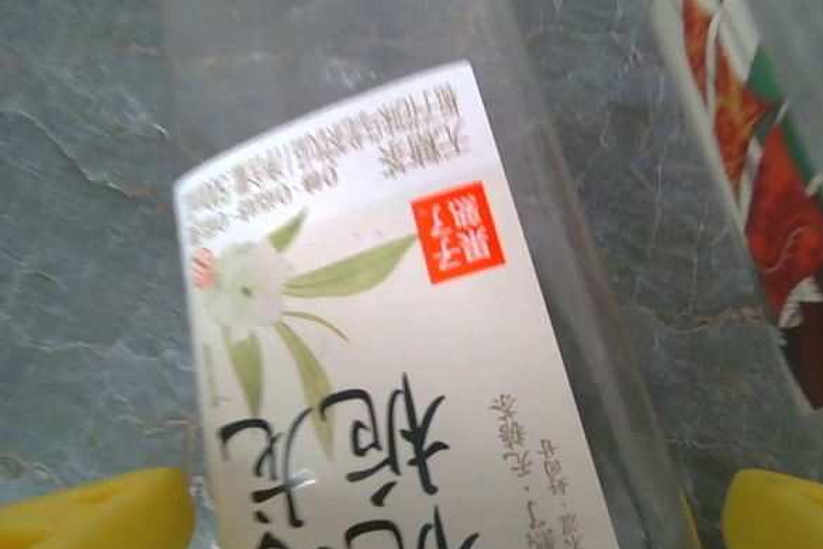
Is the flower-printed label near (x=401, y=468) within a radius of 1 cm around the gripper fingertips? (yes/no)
no

